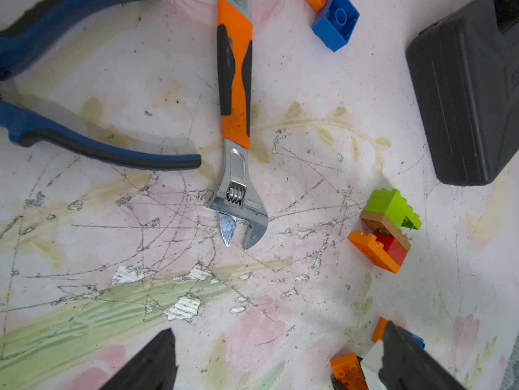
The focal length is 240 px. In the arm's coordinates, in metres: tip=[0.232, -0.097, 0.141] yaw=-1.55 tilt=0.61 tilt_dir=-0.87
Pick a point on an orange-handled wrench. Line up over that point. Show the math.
Orange-handled wrench: pixel (236, 111)
Where the gripper would land: (209, 256)
Offset right in the image ≈ 0.021 m
Offset up in the image ≈ 0.113 m
Image right, in the arm's axes = (cos(yaw), sin(yaw)) = (cos(-1.55), sin(-1.55)) = (0.021, -1.000)
Image up, in the arm's axes = (-sin(yaw), cos(yaw)) = (1.000, 0.021)
Move = offset right × image right + offset up × image up = 0.021 × (0.021, -1.000) + 0.113 × (1.000, 0.021) = (0.113, -0.019) m
New position = tip + move = (0.232, -0.097) + (0.113, -0.019) = (0.345, -0.116) m
Distance to move = √(0.113² + (-0.019)²) = 0.115 m
Lined up already (within 0.02 m)? 0.115 ≥ 0.02, so no
